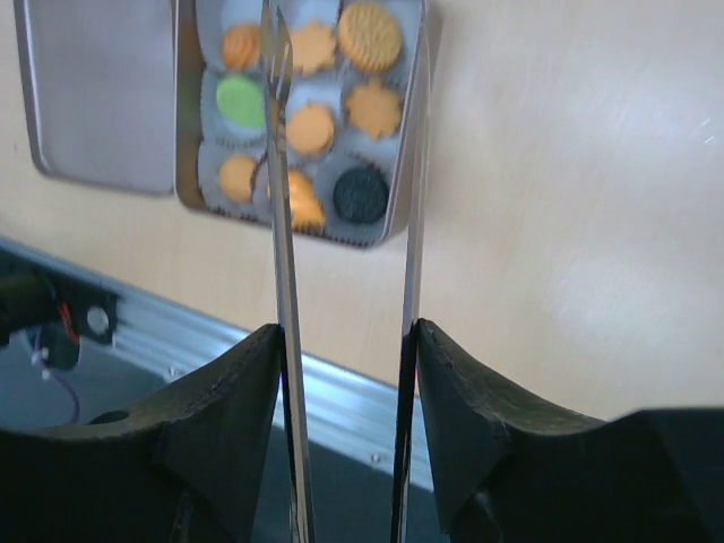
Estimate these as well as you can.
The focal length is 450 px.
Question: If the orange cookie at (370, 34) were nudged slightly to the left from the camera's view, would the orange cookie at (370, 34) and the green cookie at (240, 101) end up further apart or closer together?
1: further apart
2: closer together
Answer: 2

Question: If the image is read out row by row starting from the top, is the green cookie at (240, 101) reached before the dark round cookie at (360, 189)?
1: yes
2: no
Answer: 1

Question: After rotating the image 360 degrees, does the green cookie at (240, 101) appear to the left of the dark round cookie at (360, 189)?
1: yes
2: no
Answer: 1

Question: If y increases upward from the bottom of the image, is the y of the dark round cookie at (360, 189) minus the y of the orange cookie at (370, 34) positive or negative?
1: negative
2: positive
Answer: 1

